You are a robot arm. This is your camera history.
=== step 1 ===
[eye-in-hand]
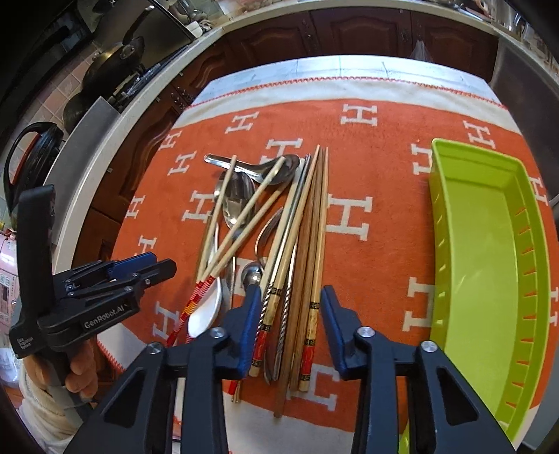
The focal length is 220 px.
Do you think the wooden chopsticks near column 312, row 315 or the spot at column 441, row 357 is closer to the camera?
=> the spot at column 441, row 357
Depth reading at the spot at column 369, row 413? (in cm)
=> around 4.0 cm
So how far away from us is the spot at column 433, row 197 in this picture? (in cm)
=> around 16.4 cm
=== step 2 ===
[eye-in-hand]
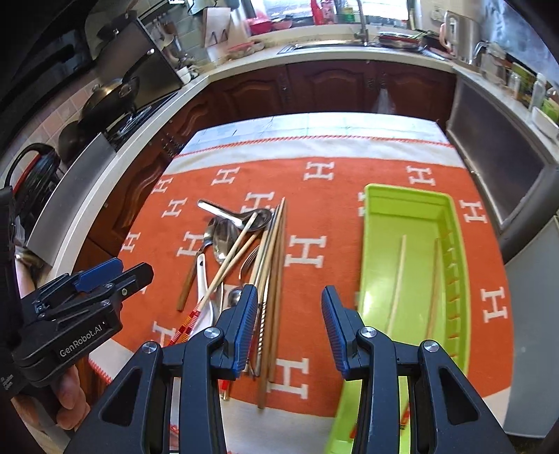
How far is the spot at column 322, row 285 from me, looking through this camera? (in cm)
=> around 24.0 cm
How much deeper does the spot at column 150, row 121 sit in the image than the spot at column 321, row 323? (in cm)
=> around 27.0 cm
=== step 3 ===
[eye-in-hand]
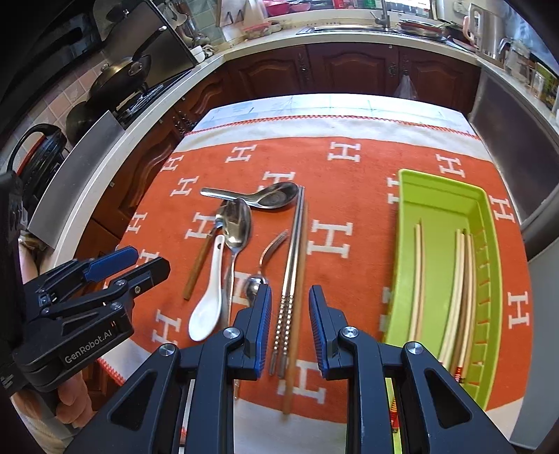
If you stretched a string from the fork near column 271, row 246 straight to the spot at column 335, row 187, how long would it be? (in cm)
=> around 11.4 cm
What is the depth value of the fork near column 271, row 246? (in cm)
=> around 24.5 cm
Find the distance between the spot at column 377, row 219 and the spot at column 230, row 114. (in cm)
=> around 44.2 cm
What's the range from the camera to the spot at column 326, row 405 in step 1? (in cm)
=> around 13.7 cm
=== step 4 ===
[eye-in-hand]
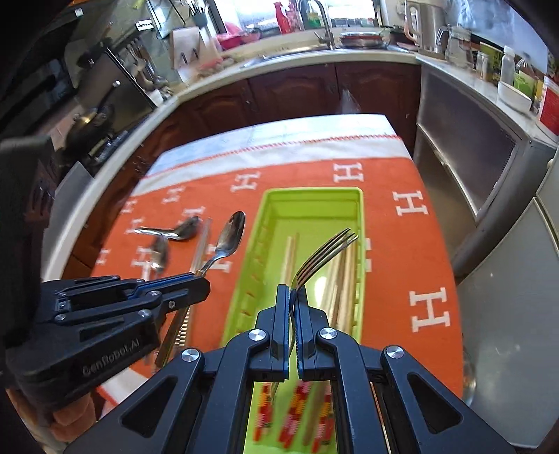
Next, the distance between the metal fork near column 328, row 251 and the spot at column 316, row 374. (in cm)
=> around 6.5 cm
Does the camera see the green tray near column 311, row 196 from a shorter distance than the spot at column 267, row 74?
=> yes
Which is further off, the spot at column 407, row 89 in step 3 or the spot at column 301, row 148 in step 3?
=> the spot at column 407, row 89 in step 3
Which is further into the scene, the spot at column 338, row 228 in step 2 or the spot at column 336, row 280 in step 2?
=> the spot at column 338, row 228 in step 2
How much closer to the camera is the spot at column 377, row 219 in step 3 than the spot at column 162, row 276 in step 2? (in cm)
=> 5.3 cm
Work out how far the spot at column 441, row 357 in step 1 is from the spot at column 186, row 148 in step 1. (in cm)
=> around 40.2 cm
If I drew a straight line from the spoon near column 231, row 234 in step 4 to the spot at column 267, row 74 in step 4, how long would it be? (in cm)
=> around 86.2 cm
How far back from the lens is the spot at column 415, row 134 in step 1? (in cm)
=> around 20.1 cm
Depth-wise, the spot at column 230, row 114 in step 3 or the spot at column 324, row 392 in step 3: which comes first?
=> the spot at column 324, row 392 in step 3
